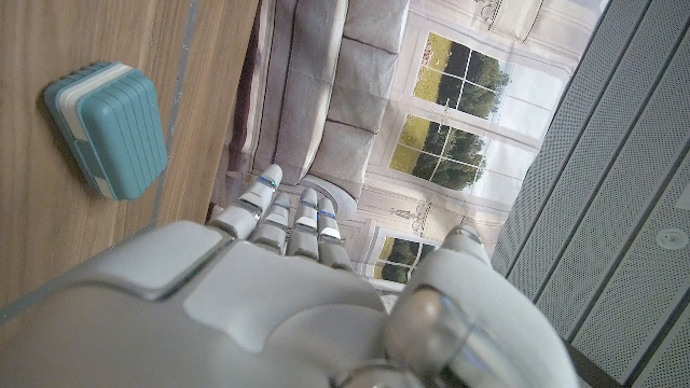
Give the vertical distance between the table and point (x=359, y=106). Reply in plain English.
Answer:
Its height is 305 mm.
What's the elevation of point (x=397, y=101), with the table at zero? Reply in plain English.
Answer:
It's 390 mm up.
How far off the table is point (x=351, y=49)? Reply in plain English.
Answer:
It's 239 mm up.
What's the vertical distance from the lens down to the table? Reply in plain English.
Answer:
The camera is at 219 mm.
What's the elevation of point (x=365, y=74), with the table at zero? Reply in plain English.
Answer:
It's 289 mm up.
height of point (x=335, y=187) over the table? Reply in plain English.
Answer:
Its height is 314 mm.
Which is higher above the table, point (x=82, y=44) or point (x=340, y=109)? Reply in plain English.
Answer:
Point (x=340, y=109) is higher.
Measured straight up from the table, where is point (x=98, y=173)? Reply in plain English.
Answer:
It's 26 mm up.
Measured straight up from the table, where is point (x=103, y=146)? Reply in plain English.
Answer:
It's 42 mm up.
